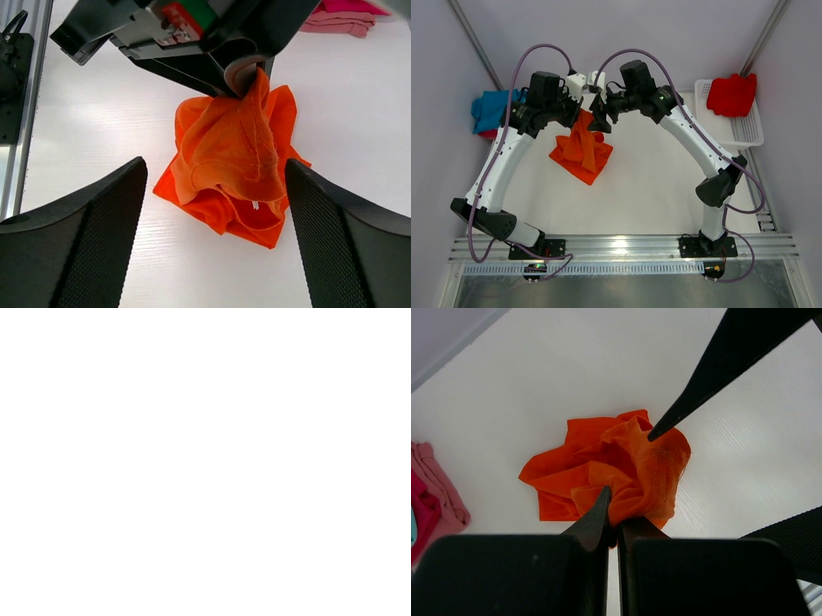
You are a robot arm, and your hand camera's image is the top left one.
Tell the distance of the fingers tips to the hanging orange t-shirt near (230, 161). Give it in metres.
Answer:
0.008 m.
